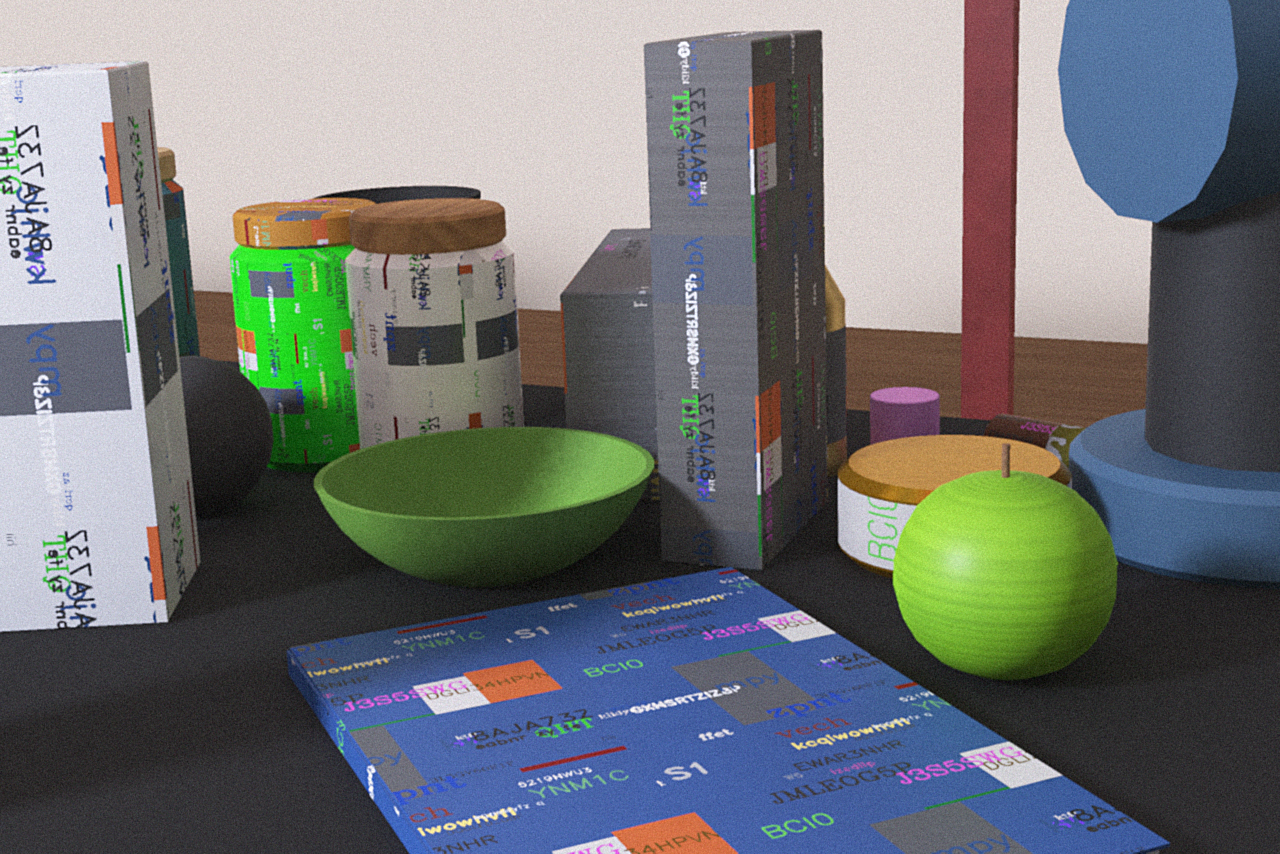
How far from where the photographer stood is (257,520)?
736 mm

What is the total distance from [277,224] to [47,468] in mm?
205

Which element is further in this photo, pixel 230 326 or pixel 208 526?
pixel 230 326

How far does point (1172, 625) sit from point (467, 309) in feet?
0.998

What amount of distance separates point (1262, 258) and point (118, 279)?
1.273 feet

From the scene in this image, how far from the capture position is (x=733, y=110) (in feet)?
2.003

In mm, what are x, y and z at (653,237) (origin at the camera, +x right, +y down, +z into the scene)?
(5, -68, 633)

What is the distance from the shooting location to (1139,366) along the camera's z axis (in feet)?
15.654

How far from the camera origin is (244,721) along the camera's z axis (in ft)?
1.753

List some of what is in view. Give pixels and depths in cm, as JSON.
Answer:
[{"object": "box", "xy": [737, 291], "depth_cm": 62.6}, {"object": "jar", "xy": [433, 318], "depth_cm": 71.9}]

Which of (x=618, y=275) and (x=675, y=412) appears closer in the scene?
(x=675, y=412)

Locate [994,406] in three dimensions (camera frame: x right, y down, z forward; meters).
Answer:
(0.502, -0.029, 2.510)

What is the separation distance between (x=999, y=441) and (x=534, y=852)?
31.5cm

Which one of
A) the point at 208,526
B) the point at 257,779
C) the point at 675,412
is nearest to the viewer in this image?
the point at 257,779

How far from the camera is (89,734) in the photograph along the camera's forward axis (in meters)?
0.529

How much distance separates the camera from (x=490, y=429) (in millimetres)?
722

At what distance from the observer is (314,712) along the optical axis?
0.539m

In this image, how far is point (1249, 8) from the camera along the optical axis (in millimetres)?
566
